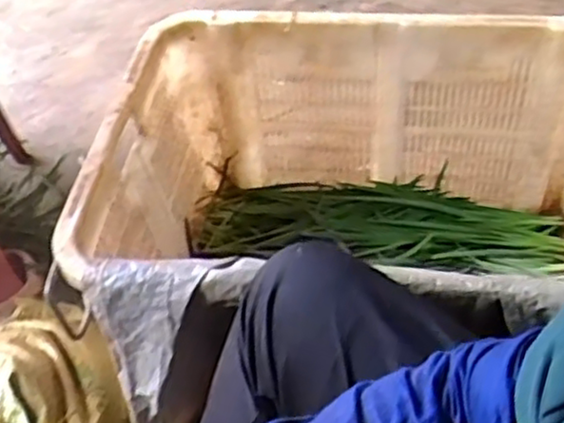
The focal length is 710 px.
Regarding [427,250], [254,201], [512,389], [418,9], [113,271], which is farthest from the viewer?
[418,9]

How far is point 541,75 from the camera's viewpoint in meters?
1.013

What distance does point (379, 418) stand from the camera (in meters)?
0.450

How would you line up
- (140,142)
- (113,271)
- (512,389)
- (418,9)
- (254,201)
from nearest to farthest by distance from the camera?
(512,389)
(113,271)
(140,142)
(254,201)
(418,9)

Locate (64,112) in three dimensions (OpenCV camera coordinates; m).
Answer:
(-0.446, -0.203, 1.475)

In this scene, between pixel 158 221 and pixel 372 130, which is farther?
pixel 372 130

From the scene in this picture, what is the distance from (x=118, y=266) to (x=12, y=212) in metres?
0.653

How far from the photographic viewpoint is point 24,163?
1387mm

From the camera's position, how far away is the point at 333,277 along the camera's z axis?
0.575 m

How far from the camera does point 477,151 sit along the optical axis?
1.139m

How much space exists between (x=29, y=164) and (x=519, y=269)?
918 millimetres

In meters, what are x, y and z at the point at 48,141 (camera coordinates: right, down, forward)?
(-0.463, -0.140, 1.433)

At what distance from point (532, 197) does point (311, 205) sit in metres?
0.368

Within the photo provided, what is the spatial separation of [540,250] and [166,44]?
64.1cm

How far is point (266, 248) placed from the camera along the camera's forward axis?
1117 millimetres

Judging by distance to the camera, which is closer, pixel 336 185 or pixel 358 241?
pixel 358 241

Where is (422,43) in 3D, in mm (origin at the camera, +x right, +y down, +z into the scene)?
(198, -237, 996)

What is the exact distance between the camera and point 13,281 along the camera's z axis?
1122 millimetres

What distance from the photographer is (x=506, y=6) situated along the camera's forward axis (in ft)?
5.777

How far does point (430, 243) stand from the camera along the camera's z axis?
1083 mm

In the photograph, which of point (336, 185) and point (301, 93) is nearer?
point (301, 93)

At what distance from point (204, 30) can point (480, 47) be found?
0.395m

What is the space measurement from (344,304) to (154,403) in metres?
0.323
